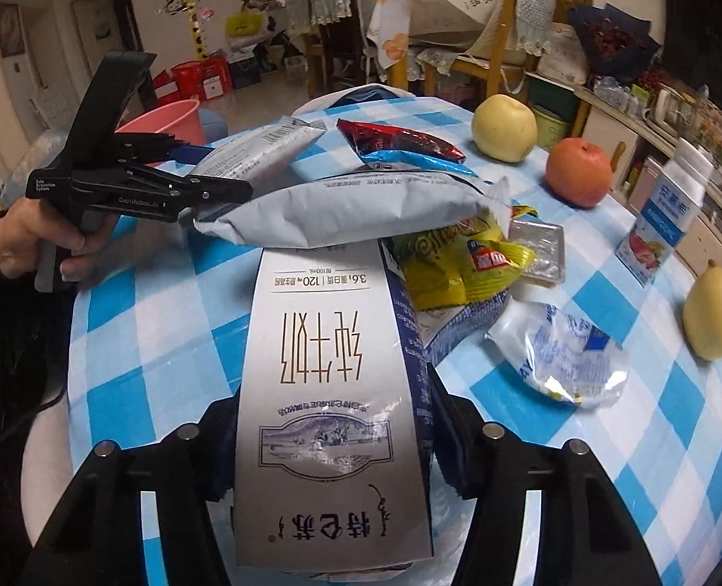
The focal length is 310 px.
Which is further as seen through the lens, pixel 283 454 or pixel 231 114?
pixel 231 114

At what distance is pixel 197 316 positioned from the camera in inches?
7.31

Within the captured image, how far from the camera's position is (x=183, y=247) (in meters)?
0.23

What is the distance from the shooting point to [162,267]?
0.707 feet

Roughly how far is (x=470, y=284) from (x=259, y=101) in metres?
2.54

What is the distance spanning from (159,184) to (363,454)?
18.7cm

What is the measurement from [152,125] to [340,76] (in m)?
1.38

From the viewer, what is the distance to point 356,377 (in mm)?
94

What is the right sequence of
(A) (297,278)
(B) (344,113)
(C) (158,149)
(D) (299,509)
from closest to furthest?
1. (D) (299,509)
2. (A) (297,278)
3. (C) (158,149)
4. (B) (344,113)

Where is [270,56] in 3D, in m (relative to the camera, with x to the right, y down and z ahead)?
(-0.952, -2.648, 2.551)

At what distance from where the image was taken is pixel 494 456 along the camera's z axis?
6.8cm

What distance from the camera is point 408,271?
0.15 metres

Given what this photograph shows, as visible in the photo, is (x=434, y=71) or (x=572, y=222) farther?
(x=434, y=71)

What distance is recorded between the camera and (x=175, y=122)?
0.34 m

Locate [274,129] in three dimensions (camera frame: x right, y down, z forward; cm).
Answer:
(-7.3, -14.3, 23.2)

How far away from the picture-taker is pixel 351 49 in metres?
1.15

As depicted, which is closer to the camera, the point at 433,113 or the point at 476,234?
the point at 476,234

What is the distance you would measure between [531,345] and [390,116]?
1.261 ft

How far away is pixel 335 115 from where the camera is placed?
397 millimetres

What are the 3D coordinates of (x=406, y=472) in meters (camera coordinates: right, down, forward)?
(0.014, 0.050, 0.075)

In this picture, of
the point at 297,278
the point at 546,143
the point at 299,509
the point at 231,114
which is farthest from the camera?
the point at 231,114

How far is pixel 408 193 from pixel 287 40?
396.2cm

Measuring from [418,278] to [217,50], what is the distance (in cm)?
355.5
